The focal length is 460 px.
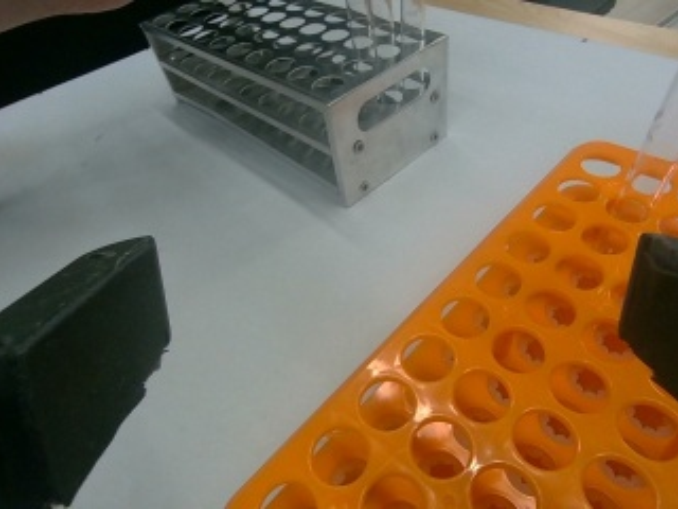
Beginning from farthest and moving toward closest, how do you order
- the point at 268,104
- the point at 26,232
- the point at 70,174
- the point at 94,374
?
the point at 70,174 → the point at 26,232 → the point at 268,104 → the point at 94,374

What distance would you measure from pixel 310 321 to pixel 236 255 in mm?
73

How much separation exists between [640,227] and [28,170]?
445mm

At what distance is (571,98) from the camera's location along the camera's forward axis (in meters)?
0.34

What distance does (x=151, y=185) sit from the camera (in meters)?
0.35

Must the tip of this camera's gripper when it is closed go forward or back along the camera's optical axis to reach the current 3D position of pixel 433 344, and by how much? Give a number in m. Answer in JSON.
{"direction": "forward", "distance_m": 0.056}

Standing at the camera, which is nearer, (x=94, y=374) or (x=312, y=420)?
(x=94, y=374)

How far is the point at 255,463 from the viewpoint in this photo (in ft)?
0.65

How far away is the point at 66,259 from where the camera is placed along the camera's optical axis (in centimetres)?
31.1

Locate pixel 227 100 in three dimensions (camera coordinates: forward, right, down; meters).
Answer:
(0.343, -0.082, -0.113)

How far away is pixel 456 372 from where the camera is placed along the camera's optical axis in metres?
0.16

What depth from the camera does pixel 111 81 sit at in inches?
19.41

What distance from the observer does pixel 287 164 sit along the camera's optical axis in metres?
0.34

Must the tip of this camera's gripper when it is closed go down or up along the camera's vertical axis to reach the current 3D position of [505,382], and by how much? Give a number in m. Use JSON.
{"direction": "down", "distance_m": 0.036}

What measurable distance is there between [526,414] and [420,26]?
234 mm

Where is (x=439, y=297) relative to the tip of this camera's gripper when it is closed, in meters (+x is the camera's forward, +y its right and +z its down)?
(0.066, 0.025, 0.011)

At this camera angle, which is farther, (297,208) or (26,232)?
(26,232)

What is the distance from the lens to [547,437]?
0.464ft

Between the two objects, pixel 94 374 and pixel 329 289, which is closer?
pixel 94 374

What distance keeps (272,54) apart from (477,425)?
258 mm

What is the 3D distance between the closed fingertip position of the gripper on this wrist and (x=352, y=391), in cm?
6.3

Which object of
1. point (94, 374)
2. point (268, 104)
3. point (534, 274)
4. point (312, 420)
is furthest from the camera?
point (268, 104)

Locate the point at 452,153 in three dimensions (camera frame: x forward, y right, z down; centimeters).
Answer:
(31.9, 8.0, -7.1)

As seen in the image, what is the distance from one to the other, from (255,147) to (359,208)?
11.8 cm

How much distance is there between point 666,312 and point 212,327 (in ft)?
0.71

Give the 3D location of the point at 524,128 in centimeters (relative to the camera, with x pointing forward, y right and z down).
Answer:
(32.6, 13.4, -9.1)

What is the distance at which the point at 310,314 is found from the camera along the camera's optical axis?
0.805 feet
